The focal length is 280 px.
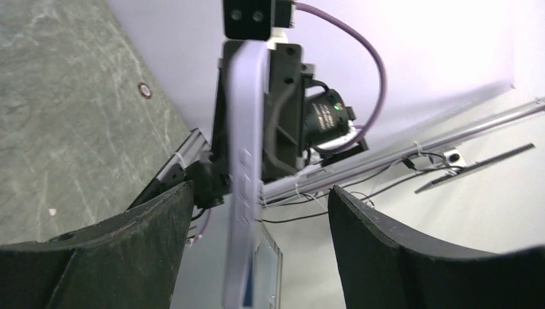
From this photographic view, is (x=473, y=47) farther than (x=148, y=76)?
Yes

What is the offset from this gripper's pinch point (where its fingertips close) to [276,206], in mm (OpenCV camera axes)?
(21, 138, 715)

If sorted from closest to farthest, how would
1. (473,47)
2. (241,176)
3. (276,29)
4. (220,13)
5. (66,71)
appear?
(241,176) < (276,29) < (66,71) < (220,13) < (473,47)

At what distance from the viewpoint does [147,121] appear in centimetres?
59.9

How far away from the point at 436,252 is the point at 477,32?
0.867 metres

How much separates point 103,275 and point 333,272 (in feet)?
4.387

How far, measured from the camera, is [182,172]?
2.052ft

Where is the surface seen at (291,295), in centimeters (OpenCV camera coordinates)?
(9.5, 67.1, 133.8)

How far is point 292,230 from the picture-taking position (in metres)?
1.113

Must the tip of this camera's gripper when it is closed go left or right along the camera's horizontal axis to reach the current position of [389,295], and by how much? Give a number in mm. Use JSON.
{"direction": "right", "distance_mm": 37}

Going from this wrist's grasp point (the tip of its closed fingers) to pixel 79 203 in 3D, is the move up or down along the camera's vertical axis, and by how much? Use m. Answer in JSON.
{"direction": "down", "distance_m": 0.049}

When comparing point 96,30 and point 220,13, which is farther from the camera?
point 220,13

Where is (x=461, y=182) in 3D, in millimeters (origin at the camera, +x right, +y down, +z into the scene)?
(706, 98, 1025)

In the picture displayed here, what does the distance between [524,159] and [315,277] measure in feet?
3.070

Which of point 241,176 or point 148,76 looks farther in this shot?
point 148,76

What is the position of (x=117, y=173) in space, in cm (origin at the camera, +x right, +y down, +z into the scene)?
(-26.3, 2.9, 46.9)

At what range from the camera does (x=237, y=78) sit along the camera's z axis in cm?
10.5

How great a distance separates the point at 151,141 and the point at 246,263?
51.7 centimetres

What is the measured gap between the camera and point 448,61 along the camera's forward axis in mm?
734

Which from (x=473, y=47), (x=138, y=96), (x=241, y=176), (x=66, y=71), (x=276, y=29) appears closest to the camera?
(x=241, y=176)

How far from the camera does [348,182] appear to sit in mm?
824

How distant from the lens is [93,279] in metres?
0.066

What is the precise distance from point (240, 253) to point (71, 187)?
0.364 m

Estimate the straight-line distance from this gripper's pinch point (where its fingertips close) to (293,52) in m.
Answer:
0.113

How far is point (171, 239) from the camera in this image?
4.58 inches

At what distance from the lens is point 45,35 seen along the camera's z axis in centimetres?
43.9

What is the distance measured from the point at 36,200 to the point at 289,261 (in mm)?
1025
